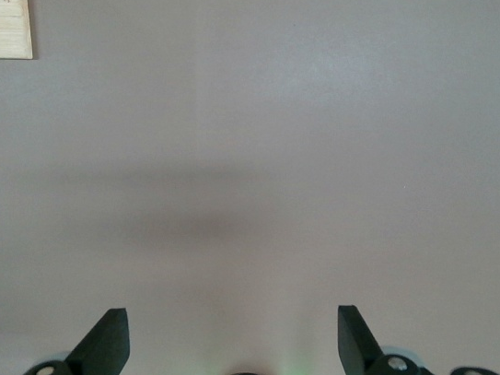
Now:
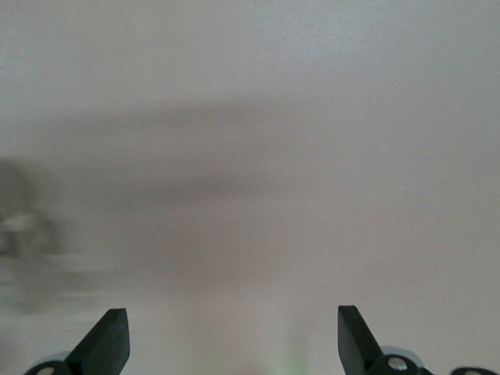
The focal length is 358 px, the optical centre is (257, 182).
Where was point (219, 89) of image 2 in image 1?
[259, 90]
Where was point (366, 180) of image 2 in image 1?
[375, 178]
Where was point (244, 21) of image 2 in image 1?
[285, 38]
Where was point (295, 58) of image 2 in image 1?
[323, 71]
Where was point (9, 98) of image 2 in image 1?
[84, 82]
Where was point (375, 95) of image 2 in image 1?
[385, 106]
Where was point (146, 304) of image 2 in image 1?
[170, 278]
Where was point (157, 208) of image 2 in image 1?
[193, 188]
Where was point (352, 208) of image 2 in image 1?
[361, 202]
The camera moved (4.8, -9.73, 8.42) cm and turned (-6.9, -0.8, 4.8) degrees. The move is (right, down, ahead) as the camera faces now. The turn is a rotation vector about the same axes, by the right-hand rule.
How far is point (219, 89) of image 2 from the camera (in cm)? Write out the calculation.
In image 1: (259, 90)
Lens distortion: small
Without the rotation = (259, 90) rotated by (6.9, 0.8, -4.8) degrees = (254, 42)
Parallax in y = 42 − 89 = -47 px
Pixels from centre = 42 − 182 = -140 px
Depth = (focal length × move down − pixels from centre × move ahead) / parallax = (358 × (-9.73) − (-140) × 8.42) / (-47) = (-3483.34 − (-1178.8)) / (-47) = -2304.54 / (-47) = 49.0 cm
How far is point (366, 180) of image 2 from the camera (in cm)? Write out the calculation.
In image 1: (375, 178)
Lens distortion: small
Without the rotation = (375, 178) rotated by (6.9, 0.8, -4.8) degrees = (379, 124)
Parallax in y = 124 − 180 = -56 px
Pixels from centre = 124 − 182 = -58 px
Depth = (focal length × move down − pixels from centre × move ahead) / parallax = (358 × (-9.73) − (-58) × 8.42) / (-56) = (-3483.34 − (-488.36)) / (-56) = -2994.98 / (-56) = 53.5 cm
